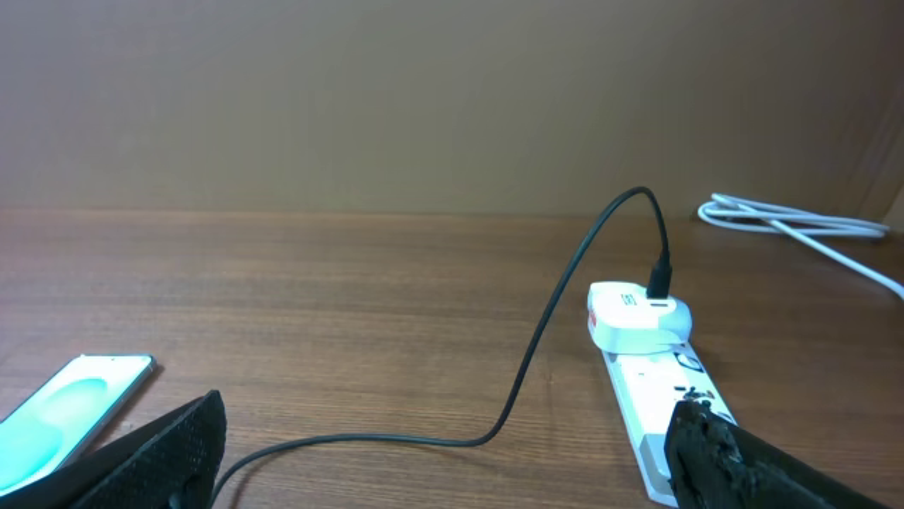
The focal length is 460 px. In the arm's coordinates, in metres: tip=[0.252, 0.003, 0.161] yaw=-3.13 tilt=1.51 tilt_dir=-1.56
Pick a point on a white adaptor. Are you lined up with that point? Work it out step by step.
White adaptor: pixel (639, 313)
Spot straight below the gripper: below the picture
Offset right in the picture ≈ 0.136 m
Offset up in the picture ≈ 0.203 m
Picture right, in the arm's axes = (cos(yaw), sin(yaw)) = (cos(-3.13), sin(-3.13)) = (-1.000, -0.012)
Picture up, in the arm's axes = (-sin(yaw), cos(yaw)) = (0.012, -1.000)
Move = offset right · picture right + offset up · picture up = 0.136 · (-1.000, -0.012) + 0.203 · (0.012, -1.000) = (-0.134, -0.205) m
Goal = tip + move = (0.252, 0.003) + (-0.134, -0.205) = (0.118, -0.202) m
Length of the move = √((-0.134)² + (-0.205)²) = 0.245 m
Lined up (within 0.02 m)? 0.245 ≥ 0.02, so no
